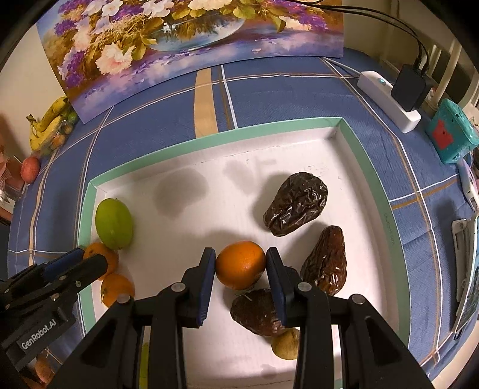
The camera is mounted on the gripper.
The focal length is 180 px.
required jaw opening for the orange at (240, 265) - 2.8 cm
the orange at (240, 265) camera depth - 10.2 cm
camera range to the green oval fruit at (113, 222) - 13.6 cm
